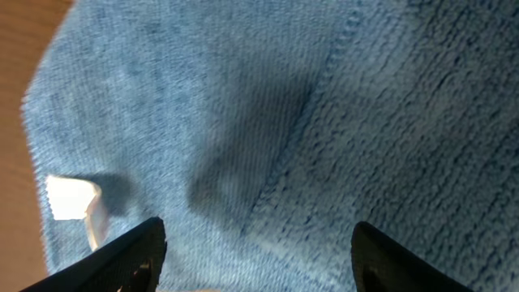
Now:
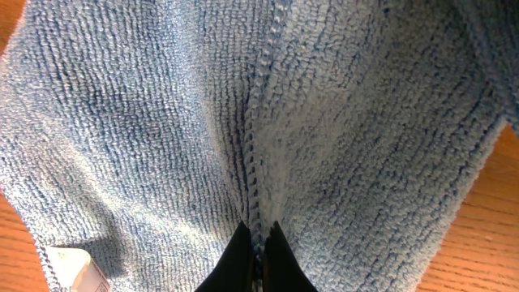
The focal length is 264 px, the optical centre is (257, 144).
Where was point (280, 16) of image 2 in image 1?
out of view
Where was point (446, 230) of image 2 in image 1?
out of view
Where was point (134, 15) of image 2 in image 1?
out of view
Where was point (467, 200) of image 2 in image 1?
out of view
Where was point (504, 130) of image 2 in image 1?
out of view
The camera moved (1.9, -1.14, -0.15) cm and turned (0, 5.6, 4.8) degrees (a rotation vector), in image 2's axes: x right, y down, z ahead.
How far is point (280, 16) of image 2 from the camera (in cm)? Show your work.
Same point in image 1: out of view, so can't triangulate
Depth by eye ≈ 9.1 cm
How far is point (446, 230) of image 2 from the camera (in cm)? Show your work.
Same point in image 1: out of view, so can't triangulate
Depth by eye ≈ 11.4 cm
